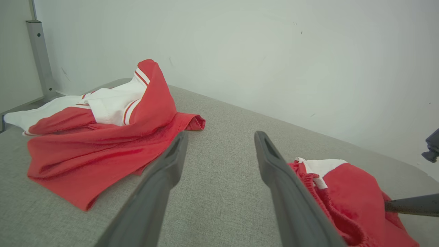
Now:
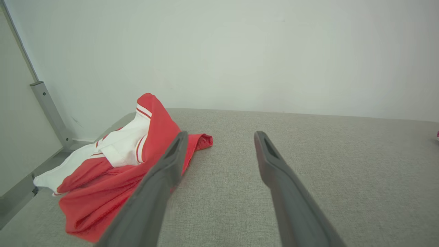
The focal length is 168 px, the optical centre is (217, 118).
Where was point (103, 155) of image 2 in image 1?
[89, 107]
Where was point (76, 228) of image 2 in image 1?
[39, 173]
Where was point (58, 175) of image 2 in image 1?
[34, 116]
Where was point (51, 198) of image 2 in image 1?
[19, 138]
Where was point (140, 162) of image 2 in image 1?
[126, 124]
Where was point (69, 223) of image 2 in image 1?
[33, 167]
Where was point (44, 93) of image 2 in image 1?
[38, 34]
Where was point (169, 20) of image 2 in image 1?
out of view
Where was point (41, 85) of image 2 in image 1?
[38, 25]
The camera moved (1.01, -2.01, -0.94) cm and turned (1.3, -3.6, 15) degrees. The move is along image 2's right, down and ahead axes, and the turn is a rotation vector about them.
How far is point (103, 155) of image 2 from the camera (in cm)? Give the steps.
Same point in image 1: (89, 107)
Lens distortion: small
With the camera's turn undone = (89, 107) rotated by (-1.3, 3.6, -15) degrees = (107, 142)
Disparity in y = 142 − 155 = -13 px
Pixels from centre = 142 − 118 = 24 px
Depth = (focal length × move down − pixels from centre × move ahead) / disparity = (168 × (-2.01) − 24 × (-0.94)) / (-13) = (-337.68 − (-22.56)) / (-13) = -315.12 / (-13) = 24.2 cm
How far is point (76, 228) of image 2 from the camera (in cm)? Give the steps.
Same point in image 1: (39, 173)
Lens distortion: too large to triangulate
Depth ≈ 17.9 cm
